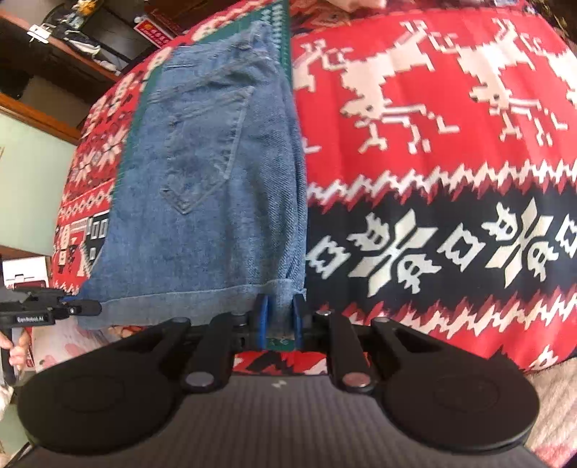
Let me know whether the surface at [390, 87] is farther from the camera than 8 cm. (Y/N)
Y
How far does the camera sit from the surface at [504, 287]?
approx. 12.3 cm
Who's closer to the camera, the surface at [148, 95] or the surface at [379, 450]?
the surface at [379, 450]
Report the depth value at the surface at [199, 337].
approx. 8.4 cm
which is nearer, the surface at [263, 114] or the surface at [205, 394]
the surface at [205, 394]
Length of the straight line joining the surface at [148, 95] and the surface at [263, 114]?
approx. 30.8 cm
